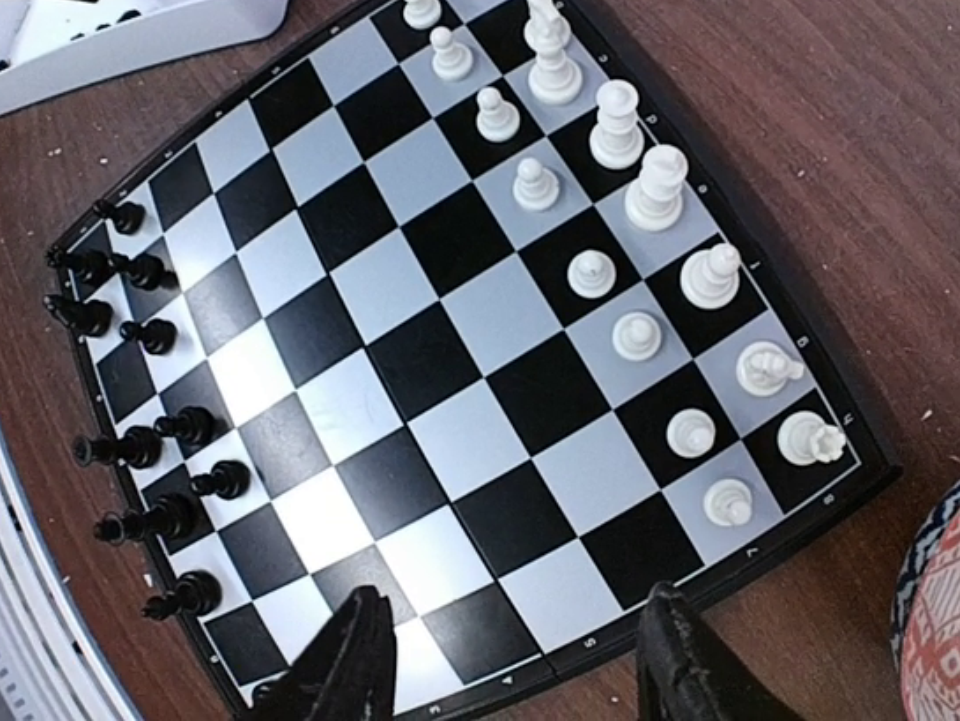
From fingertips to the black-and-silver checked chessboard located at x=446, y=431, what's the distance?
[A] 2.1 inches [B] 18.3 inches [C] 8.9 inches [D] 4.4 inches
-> [D] 4.4 inches
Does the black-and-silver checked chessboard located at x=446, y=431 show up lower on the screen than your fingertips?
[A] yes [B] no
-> [B] no
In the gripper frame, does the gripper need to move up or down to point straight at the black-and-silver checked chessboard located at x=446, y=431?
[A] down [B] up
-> [A] down
